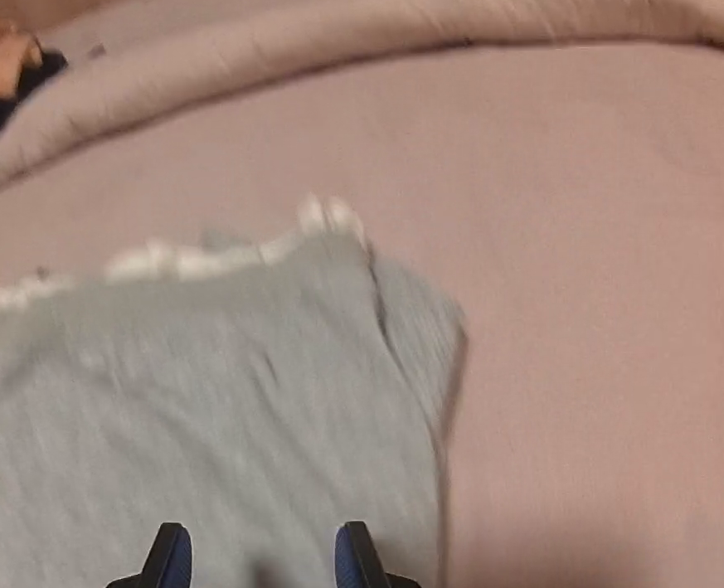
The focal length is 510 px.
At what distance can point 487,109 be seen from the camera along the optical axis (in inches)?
12.11

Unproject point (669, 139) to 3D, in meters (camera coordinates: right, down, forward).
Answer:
(0.179, -0.097, 0.247)

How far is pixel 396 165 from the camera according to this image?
0.936 feet

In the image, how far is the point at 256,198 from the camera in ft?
0.97

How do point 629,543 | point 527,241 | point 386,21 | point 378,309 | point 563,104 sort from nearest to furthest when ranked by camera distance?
point 629,543, point 378,309, point 527,241, point 563,104, point 386,21

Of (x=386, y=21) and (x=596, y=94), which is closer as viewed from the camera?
(x=596, y=94)

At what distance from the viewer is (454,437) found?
0.528 feet

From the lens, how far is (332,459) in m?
0.15

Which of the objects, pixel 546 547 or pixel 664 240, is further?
pixel 664 240

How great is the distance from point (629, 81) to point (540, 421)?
27.6cm

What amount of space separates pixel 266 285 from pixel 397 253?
0.06 m

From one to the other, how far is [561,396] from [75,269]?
0.30 meters

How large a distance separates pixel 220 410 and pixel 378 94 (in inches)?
10.87

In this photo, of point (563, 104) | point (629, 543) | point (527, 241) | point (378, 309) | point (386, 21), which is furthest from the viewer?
point (386, 21)

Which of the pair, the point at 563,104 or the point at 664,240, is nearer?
the point at 664,240

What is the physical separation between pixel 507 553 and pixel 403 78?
0.34m

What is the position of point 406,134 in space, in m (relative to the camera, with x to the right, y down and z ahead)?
(0.030, -0.099, 0.307)

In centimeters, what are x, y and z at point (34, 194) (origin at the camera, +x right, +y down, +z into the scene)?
(-33.5, -12.3, 45.4)

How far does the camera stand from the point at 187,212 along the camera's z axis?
0.31 meters

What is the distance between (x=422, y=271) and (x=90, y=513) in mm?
164

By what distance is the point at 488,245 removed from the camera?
22.5 cm

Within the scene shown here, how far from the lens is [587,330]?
0.18m

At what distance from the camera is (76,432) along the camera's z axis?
0.554ft
